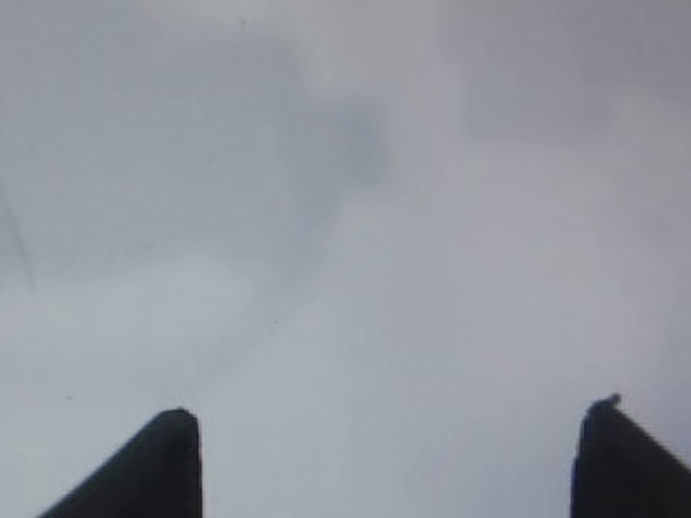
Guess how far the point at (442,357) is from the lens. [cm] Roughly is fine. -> 23
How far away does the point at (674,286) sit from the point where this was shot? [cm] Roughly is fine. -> 23
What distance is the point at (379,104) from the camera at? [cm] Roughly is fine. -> 22
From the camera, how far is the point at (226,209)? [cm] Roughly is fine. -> 22
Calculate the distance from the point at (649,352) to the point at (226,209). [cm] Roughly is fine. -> 12
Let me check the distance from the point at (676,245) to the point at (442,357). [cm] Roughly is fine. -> 7
